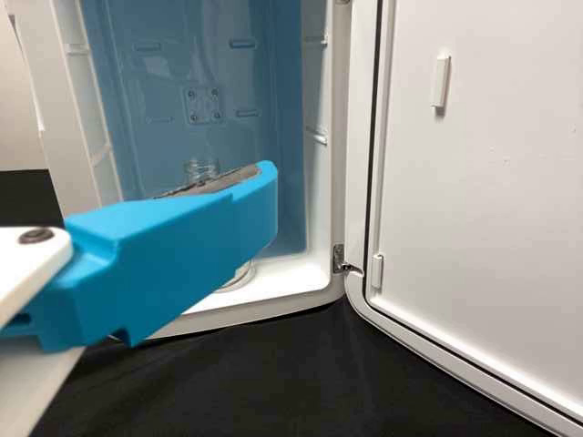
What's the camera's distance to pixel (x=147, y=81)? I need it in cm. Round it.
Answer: That's 49 centimetres.
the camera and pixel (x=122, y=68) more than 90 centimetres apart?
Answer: No.
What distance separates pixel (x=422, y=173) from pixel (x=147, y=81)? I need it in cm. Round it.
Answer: My estimate is 36 centimetres.
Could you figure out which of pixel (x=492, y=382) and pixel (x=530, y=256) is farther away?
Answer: Probably pixel (x=492, y=382).
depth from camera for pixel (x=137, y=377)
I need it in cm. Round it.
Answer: Around 36 centimetres.
